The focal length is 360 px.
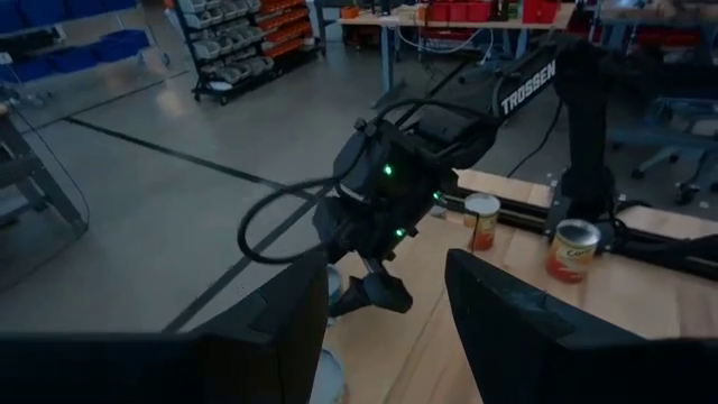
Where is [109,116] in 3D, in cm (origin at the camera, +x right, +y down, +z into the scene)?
(-282.3, -99.8, 402.8)

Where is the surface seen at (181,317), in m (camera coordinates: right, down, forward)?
(-0.881, 0.546, 1.764)

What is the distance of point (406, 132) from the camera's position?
1.291 feet

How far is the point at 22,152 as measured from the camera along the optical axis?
6.661 ft

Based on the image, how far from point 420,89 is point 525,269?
3.506 metres

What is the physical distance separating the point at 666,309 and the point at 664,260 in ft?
0.364

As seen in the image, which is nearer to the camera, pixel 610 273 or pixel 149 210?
pixel 610 273

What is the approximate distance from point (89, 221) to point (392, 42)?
9.842 feet

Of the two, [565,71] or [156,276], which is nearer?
[565,71]

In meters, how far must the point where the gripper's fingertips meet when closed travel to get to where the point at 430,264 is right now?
0.444

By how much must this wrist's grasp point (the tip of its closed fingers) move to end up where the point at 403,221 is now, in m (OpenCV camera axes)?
(0.036, -0.001, 0.292)

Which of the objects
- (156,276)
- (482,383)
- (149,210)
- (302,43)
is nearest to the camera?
(482,383)

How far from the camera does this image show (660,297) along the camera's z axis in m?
0.632

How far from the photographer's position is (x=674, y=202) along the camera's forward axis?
202.5 cm

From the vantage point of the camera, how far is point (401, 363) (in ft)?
1.382

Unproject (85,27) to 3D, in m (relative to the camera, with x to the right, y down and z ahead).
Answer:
(-3.534, -2.279, 4.606)

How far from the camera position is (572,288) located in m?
0.663

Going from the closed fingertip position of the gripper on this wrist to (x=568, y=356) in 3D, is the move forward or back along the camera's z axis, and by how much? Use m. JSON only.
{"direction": "back", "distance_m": 0.054}

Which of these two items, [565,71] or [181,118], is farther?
[181,118]

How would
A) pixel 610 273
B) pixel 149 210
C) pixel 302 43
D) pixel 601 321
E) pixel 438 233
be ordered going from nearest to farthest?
pixel 601 321, pixel 438 233, pixel 610 273, pixel 149 210, pixel 302 43

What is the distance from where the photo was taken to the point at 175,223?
2.368 metres

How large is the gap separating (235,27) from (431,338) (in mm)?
4450

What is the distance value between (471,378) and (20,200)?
3.070m

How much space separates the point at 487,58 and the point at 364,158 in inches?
148.92

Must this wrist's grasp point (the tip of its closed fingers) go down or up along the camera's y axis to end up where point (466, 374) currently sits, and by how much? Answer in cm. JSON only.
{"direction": "down", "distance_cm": 24.0}

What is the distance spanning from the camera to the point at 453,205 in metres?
0.869

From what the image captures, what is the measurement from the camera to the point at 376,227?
40.0 cm
